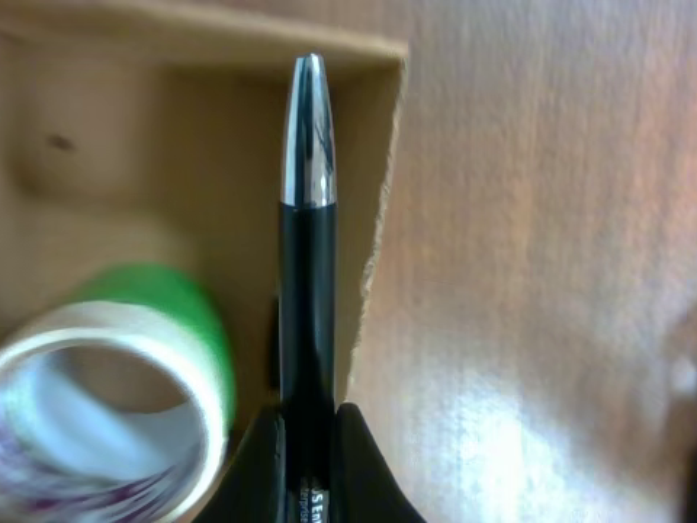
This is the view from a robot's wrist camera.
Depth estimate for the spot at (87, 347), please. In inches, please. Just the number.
9
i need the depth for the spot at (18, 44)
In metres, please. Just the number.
0.18
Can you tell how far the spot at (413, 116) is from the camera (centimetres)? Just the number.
23
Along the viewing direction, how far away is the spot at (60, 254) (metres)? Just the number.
0.21
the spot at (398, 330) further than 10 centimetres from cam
Yes.
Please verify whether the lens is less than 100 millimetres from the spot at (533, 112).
No.
